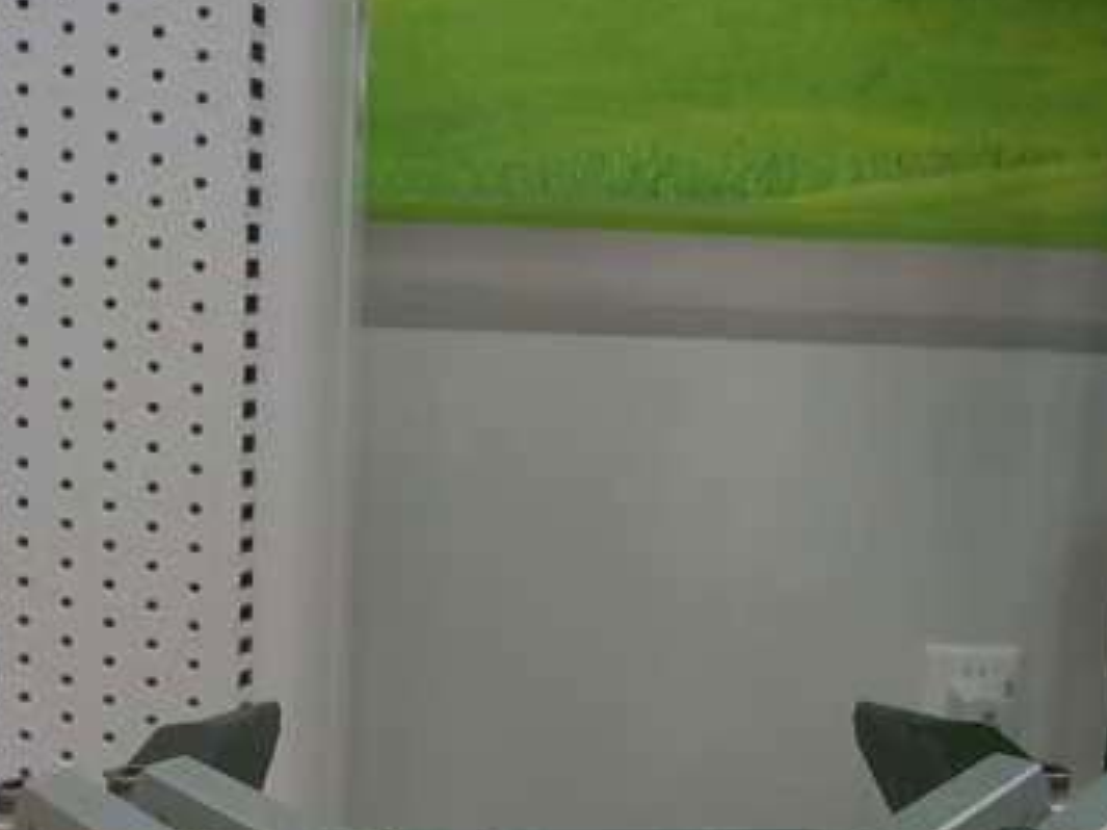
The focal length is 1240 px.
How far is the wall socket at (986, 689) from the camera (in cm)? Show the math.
True size ≈ 8.2 cm
Edges: (927, 689), (1021, 689)
Apparent size = 1021 − 927 = 94 px
Depth = focal length × true size / apparent size = 1240 × 8.2 / 94 = 108.2 cm
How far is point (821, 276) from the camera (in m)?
1.021
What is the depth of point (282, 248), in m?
0.495
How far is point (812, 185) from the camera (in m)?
1.011
